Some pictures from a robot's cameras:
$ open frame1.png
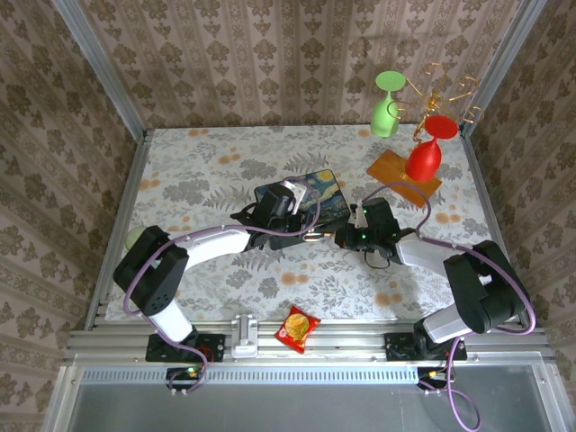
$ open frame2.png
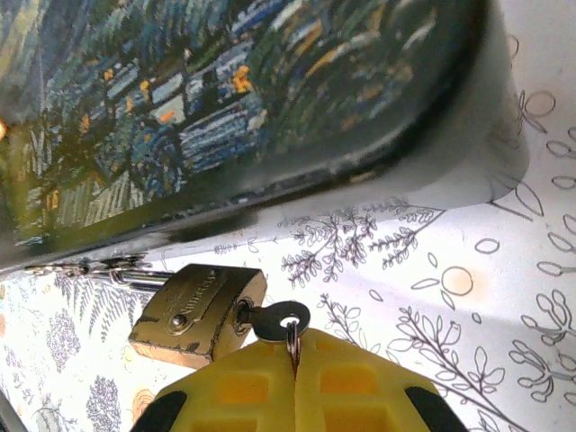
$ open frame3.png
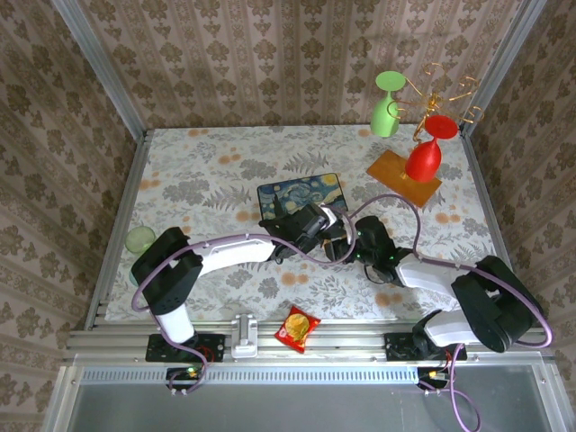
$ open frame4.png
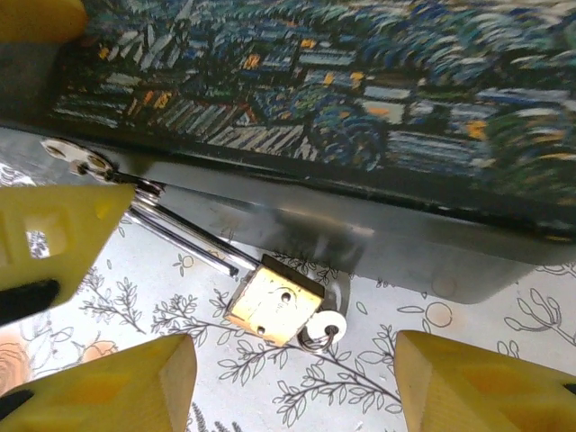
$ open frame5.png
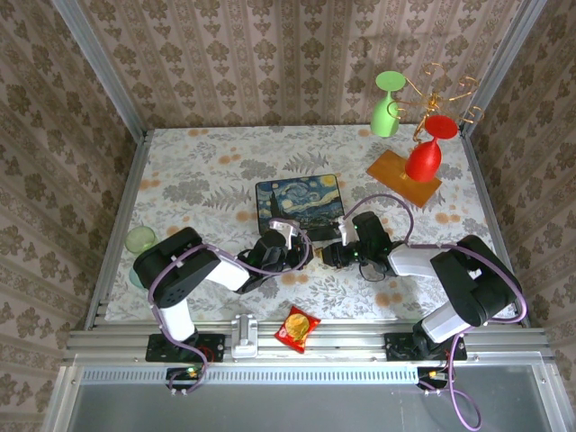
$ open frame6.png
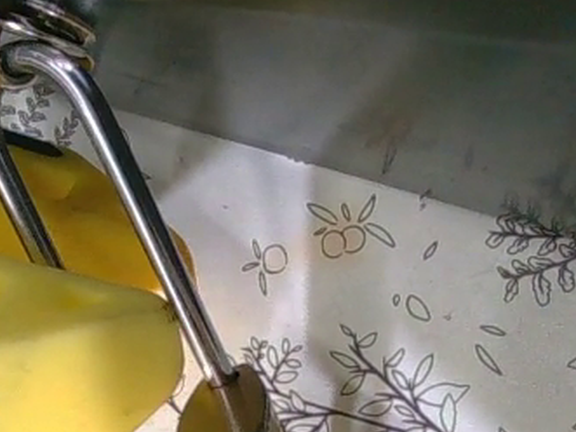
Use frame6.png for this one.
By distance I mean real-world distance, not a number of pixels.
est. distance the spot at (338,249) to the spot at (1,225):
58mm
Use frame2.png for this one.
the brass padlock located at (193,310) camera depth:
83mm
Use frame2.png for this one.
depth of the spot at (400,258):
118mm
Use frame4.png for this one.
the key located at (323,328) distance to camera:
132mm
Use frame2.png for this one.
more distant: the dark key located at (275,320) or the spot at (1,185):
the spot at (1,185)
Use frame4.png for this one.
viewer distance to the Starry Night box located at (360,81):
70mm
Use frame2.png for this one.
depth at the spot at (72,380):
282mm
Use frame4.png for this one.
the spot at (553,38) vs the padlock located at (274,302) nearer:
the spot at (553,38)
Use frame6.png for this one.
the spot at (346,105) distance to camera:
83mm
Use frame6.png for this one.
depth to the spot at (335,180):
126mm
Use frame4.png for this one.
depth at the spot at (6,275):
64mm
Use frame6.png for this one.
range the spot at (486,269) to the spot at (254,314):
44mm
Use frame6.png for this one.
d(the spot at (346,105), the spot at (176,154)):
75mm
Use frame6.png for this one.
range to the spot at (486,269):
106mm
